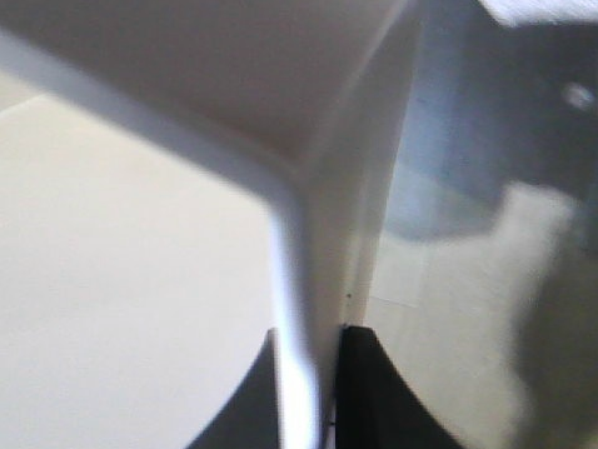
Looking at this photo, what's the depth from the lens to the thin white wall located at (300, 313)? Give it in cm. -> 8.3 cm
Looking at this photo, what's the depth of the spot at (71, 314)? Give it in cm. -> 26.1 cm
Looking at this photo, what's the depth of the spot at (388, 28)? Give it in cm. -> 16.7 cm
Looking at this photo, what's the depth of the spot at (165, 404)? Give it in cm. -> 22.6 cm
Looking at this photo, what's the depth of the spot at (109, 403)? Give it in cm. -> 23.0 cm
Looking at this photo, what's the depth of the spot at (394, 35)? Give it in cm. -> 18.0 cm
